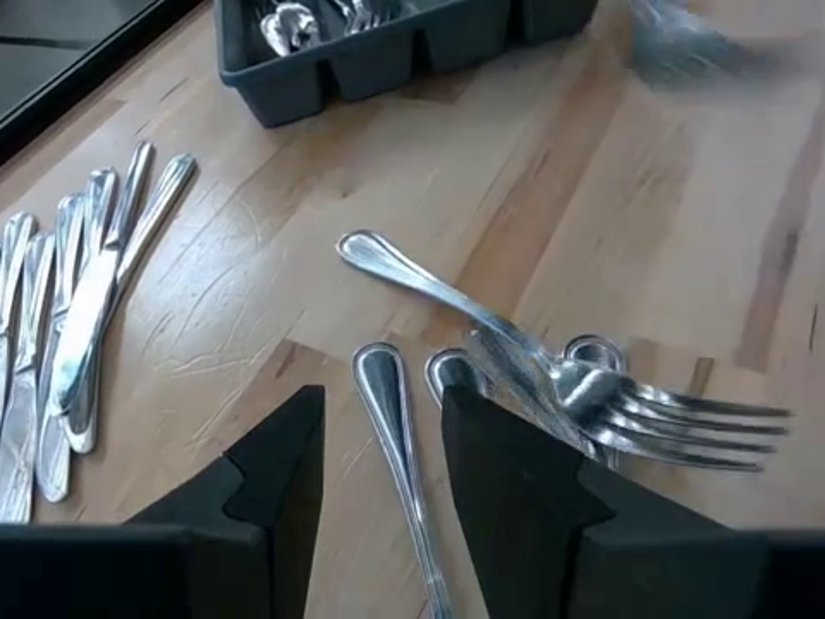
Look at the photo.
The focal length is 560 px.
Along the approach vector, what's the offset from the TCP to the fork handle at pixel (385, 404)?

Close to 0.094 metres.

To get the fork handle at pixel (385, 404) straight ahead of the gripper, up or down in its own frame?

Go down.

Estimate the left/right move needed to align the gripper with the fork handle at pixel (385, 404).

Something like 0.010 metres right.

